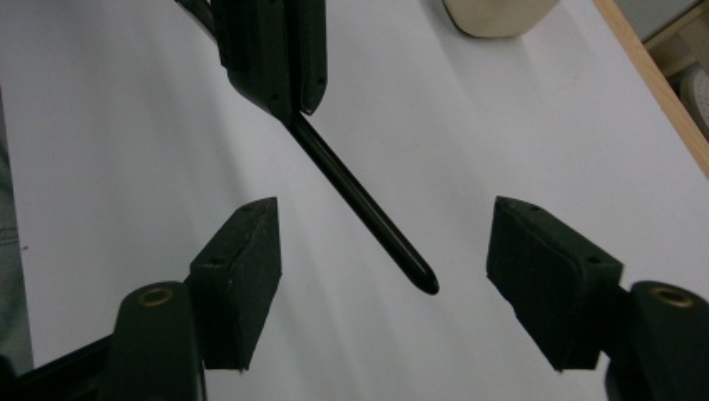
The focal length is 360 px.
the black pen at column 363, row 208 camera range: 113 millimeters
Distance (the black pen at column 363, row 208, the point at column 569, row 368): 65 millimeters
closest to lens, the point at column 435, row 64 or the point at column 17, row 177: the point at column 17, row 177
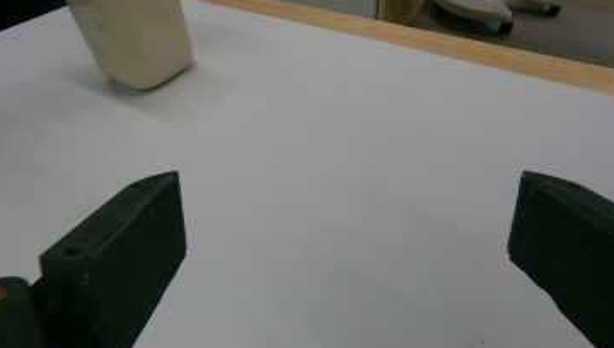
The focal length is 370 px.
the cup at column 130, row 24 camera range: 324 millimeters
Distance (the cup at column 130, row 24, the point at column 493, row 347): 361 millimeters
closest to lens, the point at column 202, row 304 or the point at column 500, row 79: the point at column 202, row 304
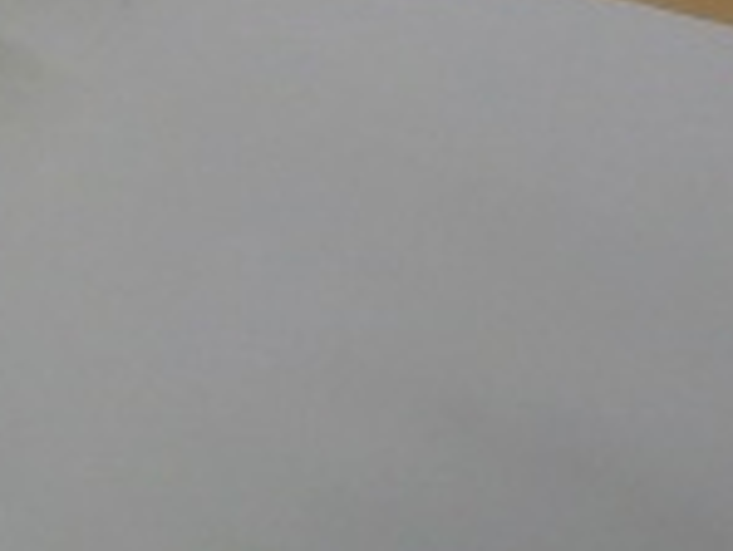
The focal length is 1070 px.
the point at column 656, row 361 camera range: 282 millimeters
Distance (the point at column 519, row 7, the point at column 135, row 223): 185 millimeters
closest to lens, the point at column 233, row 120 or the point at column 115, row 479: the point at column 115, row 479
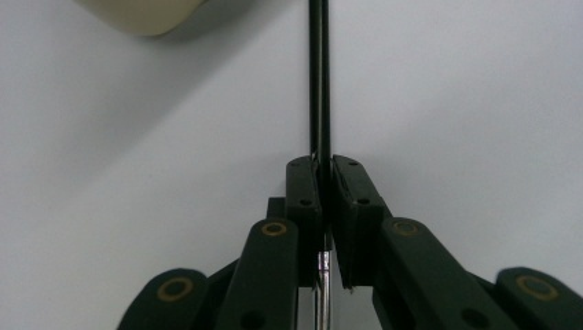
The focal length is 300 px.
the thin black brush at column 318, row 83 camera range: 112 millimeters
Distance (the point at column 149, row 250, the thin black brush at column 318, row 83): 90 millimeters
